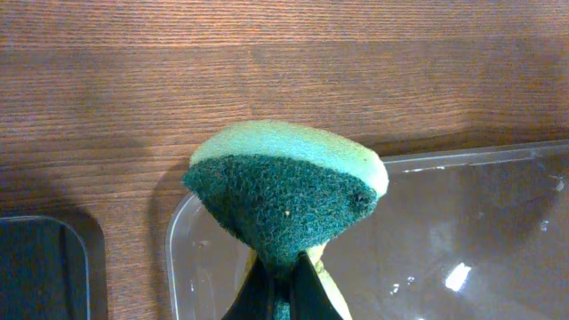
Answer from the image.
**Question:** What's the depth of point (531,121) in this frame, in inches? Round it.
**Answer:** 10 in

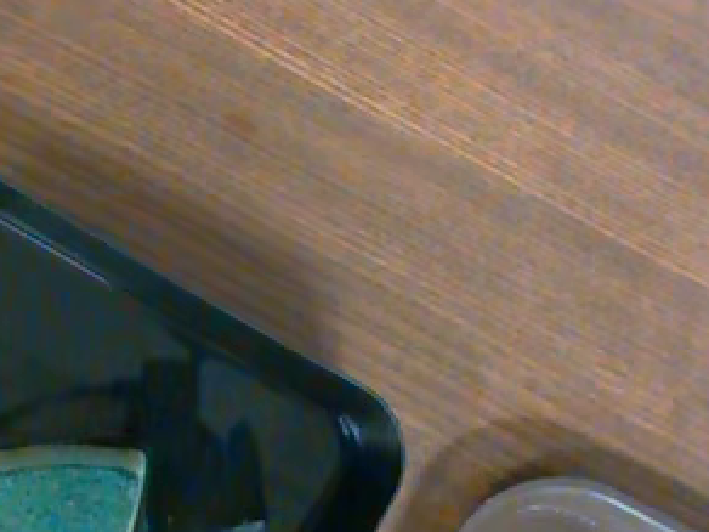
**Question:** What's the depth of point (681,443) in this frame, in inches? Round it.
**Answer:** 13 in

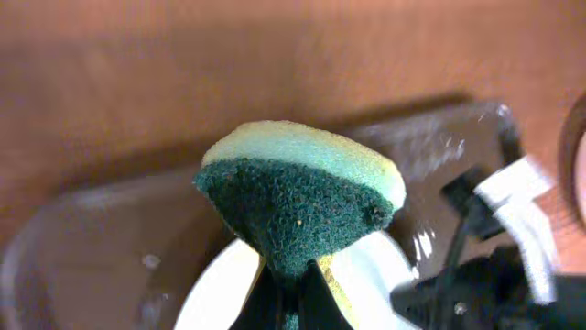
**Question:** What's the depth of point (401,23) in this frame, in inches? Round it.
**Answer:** 11 in

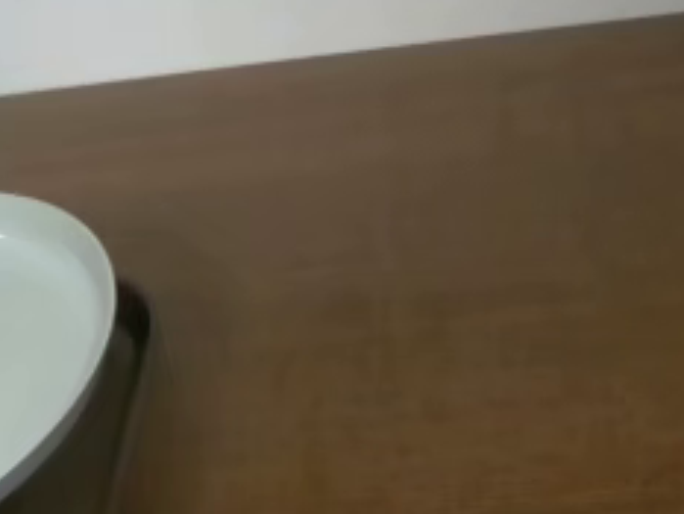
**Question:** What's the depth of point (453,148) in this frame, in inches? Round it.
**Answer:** 19 in

